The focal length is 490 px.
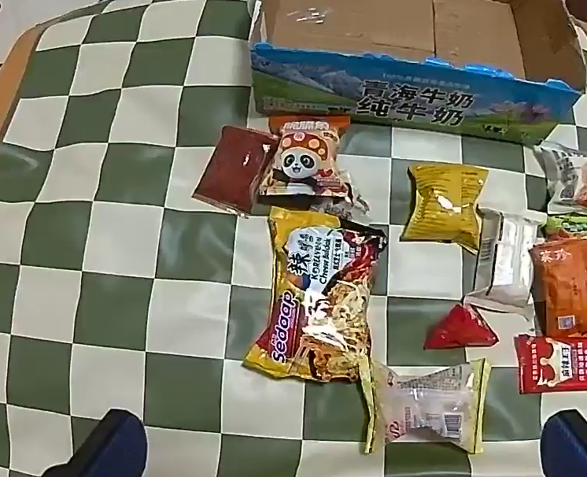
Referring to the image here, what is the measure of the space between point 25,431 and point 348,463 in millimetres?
308

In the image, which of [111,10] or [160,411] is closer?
[160,411]

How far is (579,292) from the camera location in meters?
0.395

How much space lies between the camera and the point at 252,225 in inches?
17.73

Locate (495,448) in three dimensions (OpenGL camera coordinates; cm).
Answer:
(17.4, -18.3, -36.6)

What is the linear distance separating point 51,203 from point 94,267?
0.082 m

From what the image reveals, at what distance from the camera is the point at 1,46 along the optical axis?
898 millimetres

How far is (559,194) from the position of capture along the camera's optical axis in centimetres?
43.5

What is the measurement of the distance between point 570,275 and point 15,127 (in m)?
0.585

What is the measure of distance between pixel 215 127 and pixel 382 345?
0.263m

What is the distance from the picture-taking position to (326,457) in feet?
1.250

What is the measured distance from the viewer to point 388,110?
448 mm

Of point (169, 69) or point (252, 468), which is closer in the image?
point (252, 468)

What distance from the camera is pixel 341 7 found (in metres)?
0.466

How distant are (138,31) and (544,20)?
43.8 centimetres

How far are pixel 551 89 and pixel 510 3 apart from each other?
0.549 feet

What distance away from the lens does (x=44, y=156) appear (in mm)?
448

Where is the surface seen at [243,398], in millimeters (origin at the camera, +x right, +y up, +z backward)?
(-45, -137, -400)

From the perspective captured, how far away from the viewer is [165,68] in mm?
461

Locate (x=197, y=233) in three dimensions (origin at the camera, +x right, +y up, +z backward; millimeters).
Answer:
(-91, 5, -452)
